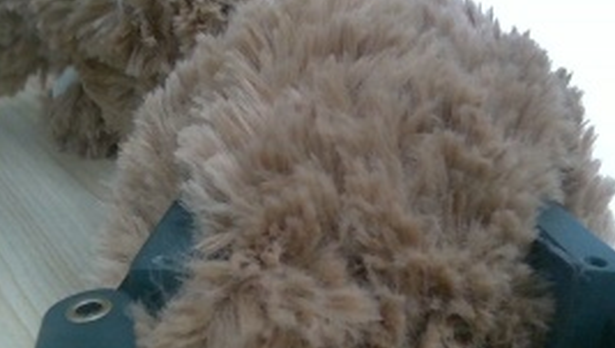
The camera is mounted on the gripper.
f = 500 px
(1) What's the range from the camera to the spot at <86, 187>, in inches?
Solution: 8.6
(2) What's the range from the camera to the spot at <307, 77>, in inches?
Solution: 3.6
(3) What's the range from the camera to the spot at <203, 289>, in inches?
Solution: 2.9
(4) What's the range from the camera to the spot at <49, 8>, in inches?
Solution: 7.1
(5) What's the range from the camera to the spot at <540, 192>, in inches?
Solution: 3.4
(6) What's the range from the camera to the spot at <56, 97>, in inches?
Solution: 8.9
